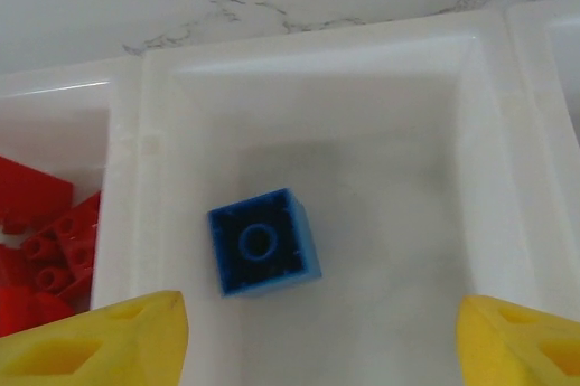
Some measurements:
If the wrist camera were rolled a full turn about its viewing axis before the shot, which side of the blue two-hole brick at (265, 252) would the red lego at (11, 196) appear on, left or right? left
A gripper sweeps horizontally across the image from the left edge to the right edge. Which does it pass first, the blue two-hole brick at (265, 252) or the red lego at (11, 196)? the red lego
